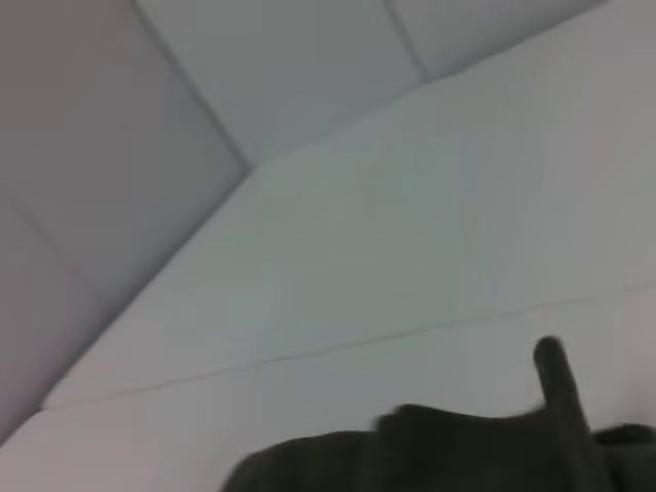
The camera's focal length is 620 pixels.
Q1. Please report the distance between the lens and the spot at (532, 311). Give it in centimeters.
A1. 38.3

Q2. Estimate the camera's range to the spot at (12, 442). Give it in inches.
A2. 29.9

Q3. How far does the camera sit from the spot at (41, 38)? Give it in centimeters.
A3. 89.9

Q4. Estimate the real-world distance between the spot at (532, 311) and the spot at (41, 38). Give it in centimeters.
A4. 82.1

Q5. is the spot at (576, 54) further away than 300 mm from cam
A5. Yes

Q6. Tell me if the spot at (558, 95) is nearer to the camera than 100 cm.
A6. Yes

